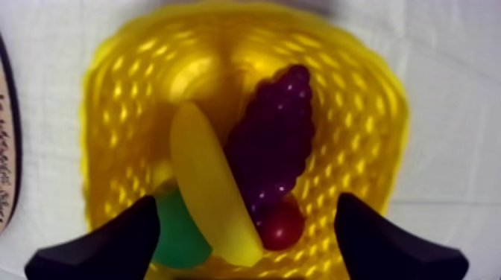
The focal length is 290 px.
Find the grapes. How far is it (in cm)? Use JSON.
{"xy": [276, 141], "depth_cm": 20.5}
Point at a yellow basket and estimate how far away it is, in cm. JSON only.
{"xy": [118, 112], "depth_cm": 15.3}
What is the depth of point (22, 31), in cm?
18.4
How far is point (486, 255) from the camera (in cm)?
37.1
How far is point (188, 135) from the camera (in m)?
0.198
